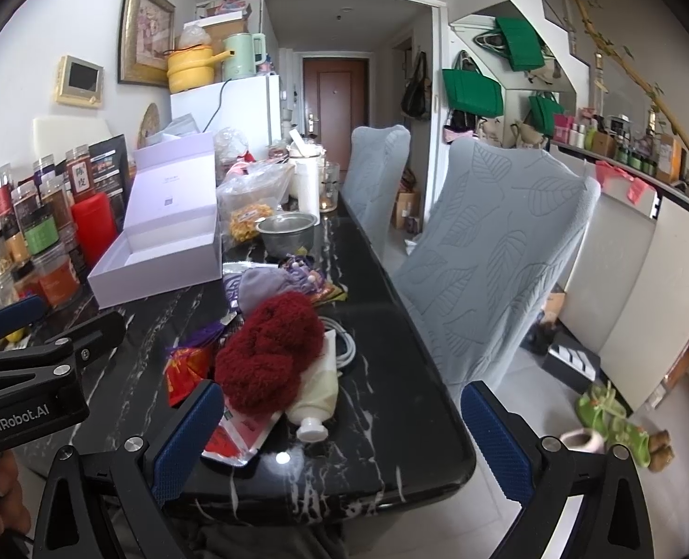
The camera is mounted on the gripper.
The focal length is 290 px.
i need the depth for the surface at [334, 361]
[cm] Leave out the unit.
23.0
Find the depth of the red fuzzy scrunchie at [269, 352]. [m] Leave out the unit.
0.206
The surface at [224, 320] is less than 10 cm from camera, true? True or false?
false
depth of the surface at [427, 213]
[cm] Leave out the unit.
212.0
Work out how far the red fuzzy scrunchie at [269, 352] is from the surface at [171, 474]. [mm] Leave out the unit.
147
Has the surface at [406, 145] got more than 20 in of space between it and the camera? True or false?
true
